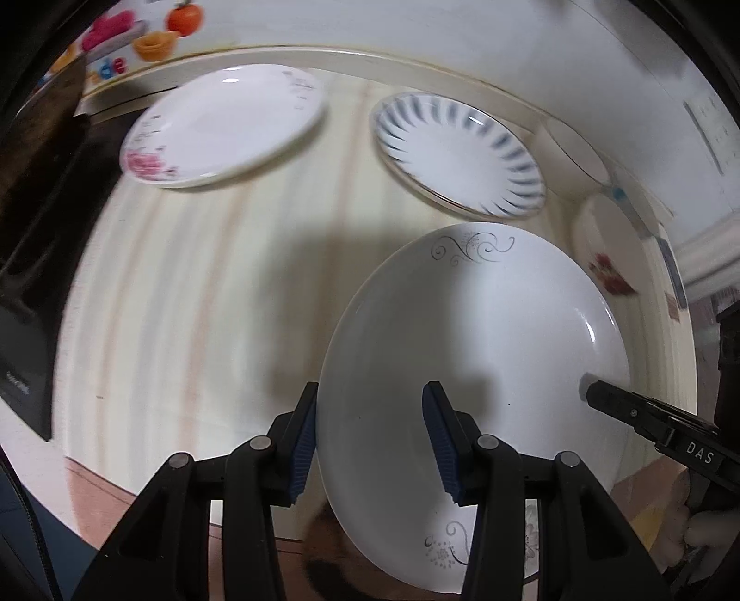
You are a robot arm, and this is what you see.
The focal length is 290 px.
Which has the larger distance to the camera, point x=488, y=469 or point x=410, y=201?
Point x=410, y=201

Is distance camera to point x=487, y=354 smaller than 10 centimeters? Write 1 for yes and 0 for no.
0

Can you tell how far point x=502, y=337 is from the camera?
Approximately 18.6 centimeters

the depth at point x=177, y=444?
Approximately 15.4 centimeters

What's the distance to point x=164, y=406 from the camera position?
Approximately 15.9 centimeters

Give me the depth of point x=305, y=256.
Approximately 20.7 centimeters

